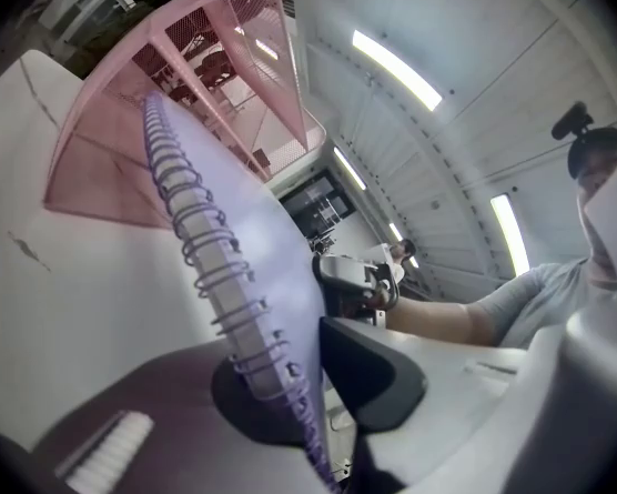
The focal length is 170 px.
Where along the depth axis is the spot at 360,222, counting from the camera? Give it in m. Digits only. 4.738
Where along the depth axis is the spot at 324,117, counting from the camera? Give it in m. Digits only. 2.966
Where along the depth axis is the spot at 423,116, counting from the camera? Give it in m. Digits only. 1.505
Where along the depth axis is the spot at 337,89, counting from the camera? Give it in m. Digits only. 2.416
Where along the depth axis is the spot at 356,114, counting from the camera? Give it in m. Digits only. 2.593
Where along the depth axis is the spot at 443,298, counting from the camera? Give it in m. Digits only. 3.659
